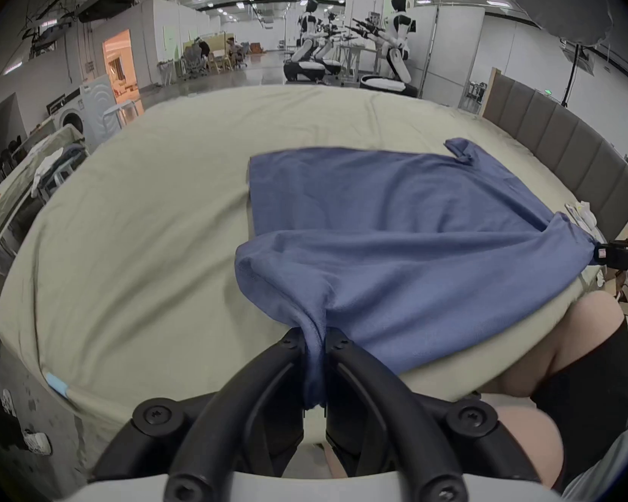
**Question:** Say the depth of the spot at (296,291).
**Answer:** It's 13.6 centimetres away.

**Question:** Say the depth of the spot at (145,125).
**Answer:** It's 50.8 centimetres away.

**Question:** Say the depth of the spot at (279,71).
**Answer:** It's 415.2 centimetres away.

**Question:** Say the depth of the spot at (202,341).
**Answer:** It's 15.7 centimetres away.

**Question:** Say the depth of the spot at (210,300).
**Answer:** It's 18.1 centimetres away.

**Question:** Say the depth of the spot at (427,314).
**Answer:** It's 15.7 centimetres away.

**Question:** depth of the spot at (431,302)
**Answer:** About 16.2 centimetres.

**Question:** Please give distance of the spot at (296,291) from the spot at (210,300).
**Answer:** I get 9.7 centimetres.

